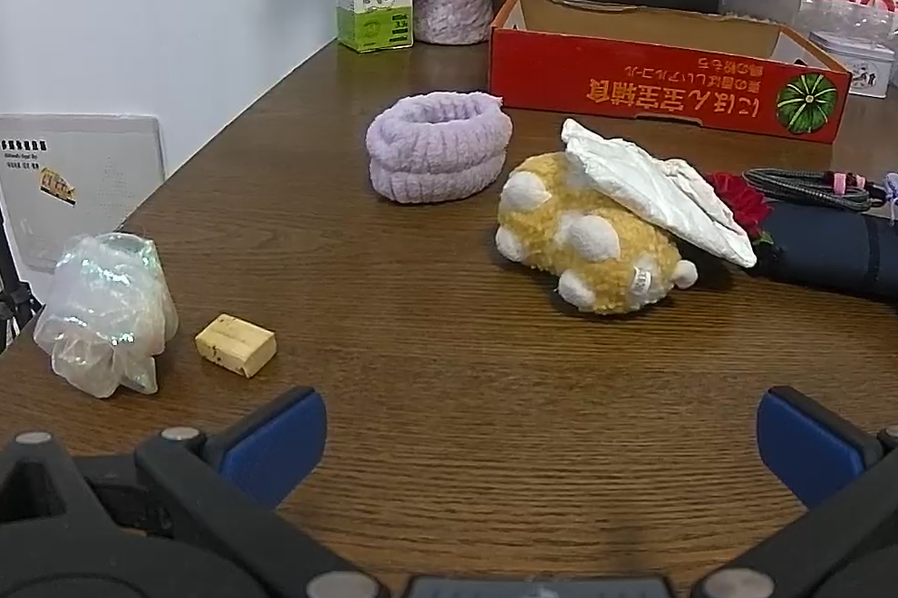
Is this statement true or false: the yellow plush toy is not to the right of the lilac headband? Answer in JSON.
Answer:
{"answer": "false"}
A person faces the camera. To push the lilac headband toward the yellow plush toy, which way should they slide it, their left or right? Answer in JSON.
Answer:
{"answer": "left"}
Reading the photo as a north-up map, which of the lilac headband or the small yellow block located at (236, 344) would you reach first when walking in from its northern edge? Answer in JSON.
Answer:
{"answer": "the lilac headband"}
With only the camera's flash lighting them and equally reflective surfaces, which should I tell someone will look brighter, the lilac headband or the small yellow block located at (236, 344)? Answer in JSON.
Answer:
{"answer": "the small yellow block"}
If the lilac headband and the small yellow block located at (236, 344) were lined up directly in front of the lens without changing how far each is from it, which would stay fully visible, the small yellow block located at (236, 344) or the lilac headband? Answer in JSON.
Answer:
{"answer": "the small yellow block"}
